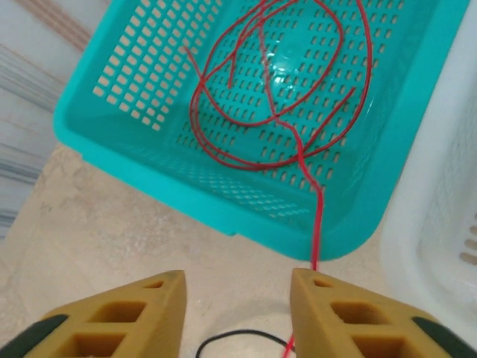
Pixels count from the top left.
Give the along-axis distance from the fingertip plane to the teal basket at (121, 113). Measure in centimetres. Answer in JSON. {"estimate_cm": 20.9}
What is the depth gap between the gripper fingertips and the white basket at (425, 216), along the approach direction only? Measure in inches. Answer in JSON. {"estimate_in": 1.5}
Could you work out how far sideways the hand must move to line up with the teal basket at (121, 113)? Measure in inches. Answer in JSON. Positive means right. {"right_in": -4.5}
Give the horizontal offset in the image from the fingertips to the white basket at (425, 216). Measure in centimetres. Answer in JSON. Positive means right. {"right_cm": 8.0}
